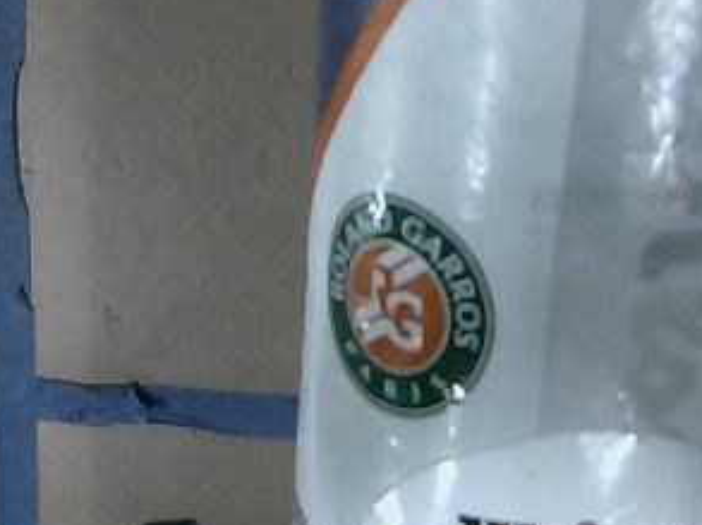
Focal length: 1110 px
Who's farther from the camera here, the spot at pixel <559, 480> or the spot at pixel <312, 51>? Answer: I'd go with the spot at pixel <312, 51>.
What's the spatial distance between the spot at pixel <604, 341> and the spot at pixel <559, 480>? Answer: Looks like 21 mm.
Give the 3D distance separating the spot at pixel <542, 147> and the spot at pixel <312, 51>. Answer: Just about 81 mm.
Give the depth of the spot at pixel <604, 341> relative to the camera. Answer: The depth is 144 mm.
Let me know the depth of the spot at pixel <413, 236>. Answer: About 145 mm from the camera.
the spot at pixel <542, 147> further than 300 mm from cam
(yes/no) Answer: no
